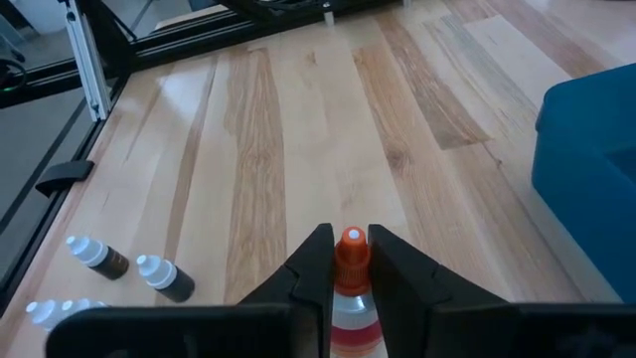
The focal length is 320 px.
**Question:** The spot at pixel (x=408, y=323) and the spot at pixel (x=382, y=220): which one is nearer to the camera? Reply in plain English.
**Answer:** The spot at pixel (x=408, y=323) sits closer.

**Question:** How far off is the spot at pixel (x=430, y=281) from the spot at pixel (x=553, y=25) (cm)? Reply in plain English.
**Answer:** Around 39.2 cm.

**Question:** how far away is the spot at pixel (x=64, y=65) from the camera in this shot
Use cm. Reply in plain English.
**Answer:** Maybe 51.5 cm.

**Question:** Please tell me the depth of the spot at pixel (x=553, y=25) as seen from the camera. Use cm. Reply in plain English.
**Answer:** 33.2 cm or so.

**Question:** Does the gap between the lens and the spot at pixel (x=99, y=196) exceed 70 cm? (yes/no)
**Answer:** no

**Question:** What is the distance between the camera and the spot at pixel (x=430, y=281) (cm)? Reply in plain English.
**Answer:** About 6.6 cm.

